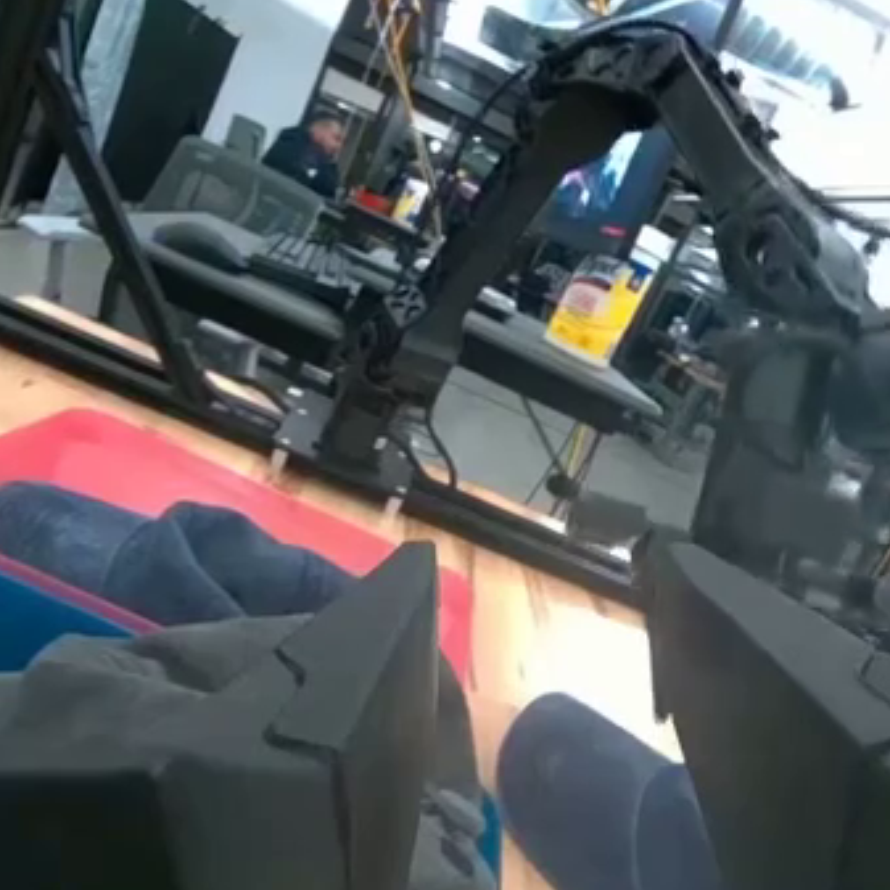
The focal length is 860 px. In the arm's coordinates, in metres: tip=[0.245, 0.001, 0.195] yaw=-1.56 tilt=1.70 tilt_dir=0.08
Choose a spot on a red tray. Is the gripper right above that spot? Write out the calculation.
Red tray: pixel (80, 452)
Spot straight below the gripper: below the image
Error right in the image ≈ -0.181 m
Error up in the image ≈ 0.365 m
Image right, in the arm's axes = (cos(yaw), sin(yaw)) = (cos(-1.56), sin(-1.56)) = (0.011, -1.000)
Image up, in the arm's axes = (-sin(yaw), cos(yaw)) = (1.000, 0.011)
Move = error right * image right + error up * image up = -0.181 * (0.011, -1.000) + 0.365 * (1.000, 0.011) = (0.363, 0.185) m
Goal = tip + move = (0.245, 0.001) + (0.363, 0.185) = (0.608, 0.186) m
Length of the move = sqrt(0.363^2 + 0.185^2) = 0.407 m
Lined up (within 0.02 m)? 0.407 >= 0.02, so no
